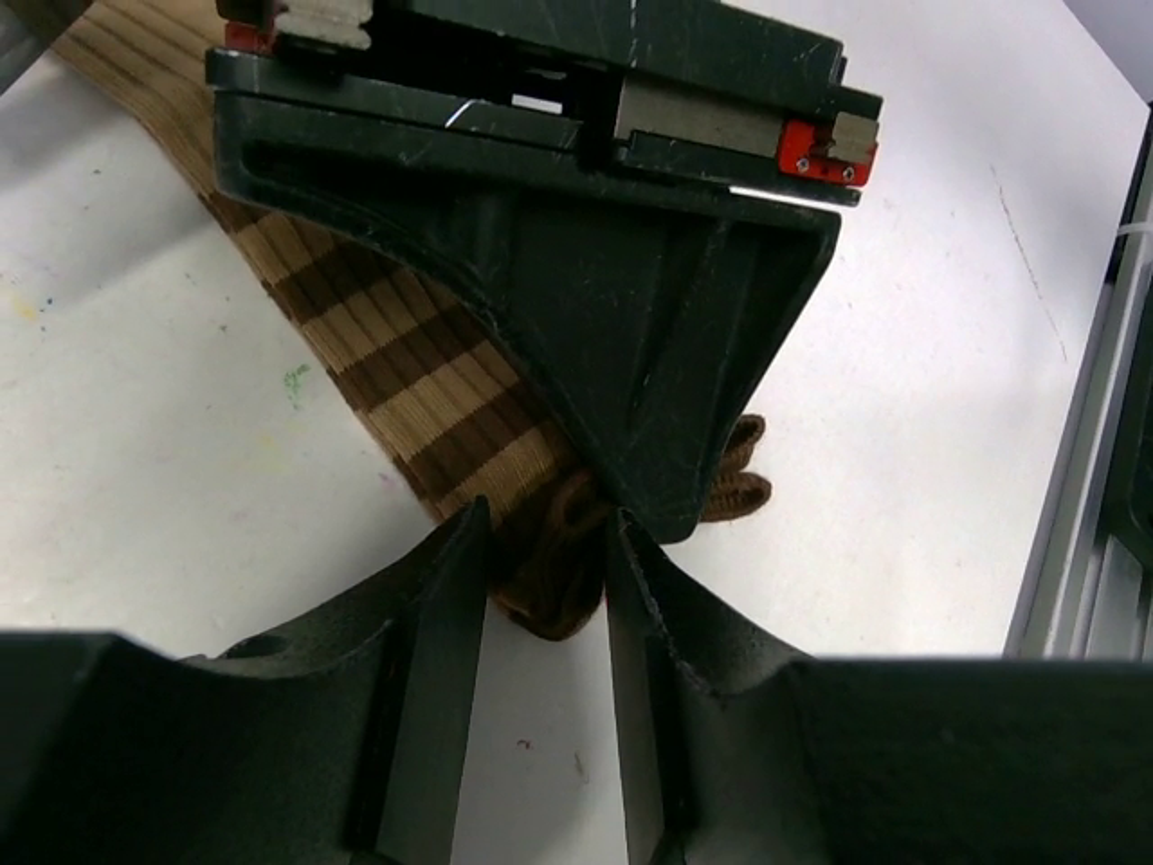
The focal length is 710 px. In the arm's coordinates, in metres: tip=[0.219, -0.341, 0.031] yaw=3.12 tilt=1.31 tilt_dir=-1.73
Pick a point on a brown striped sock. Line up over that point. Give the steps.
Brown striped sock: at (465, 431)
Going straight down, the gripper lands at: (524, 533)
Error right in the picture ≈ -0.015 m
Error up in the picture ≈ 0.022 m
Picture right, in the arm's axes = (cos(yaw), sin(yaw)) = (cos(3.12), sin(3.12)) = (-1.000, 0.022)
Picture up, in the arm's axes = (-sin(yaw), cos(yaw)) = (-0.022, -1.000)
Move = error right * picture right + error up * picture up = -0.015 * (-1.000, 0.022) + 0.022 * (-0.022, -1.000) = (0.015, -0.022) m
Target = tip + move = (0.219, -0.341) + (0.015, -0.022) = (0.234, -0.363) m
Distance to move = sqrt(0.015^2 + (-0.022)^2) = 0.027 m
Lined up before the move (within 0.02 m)? 0.027 >= 0.02, so no
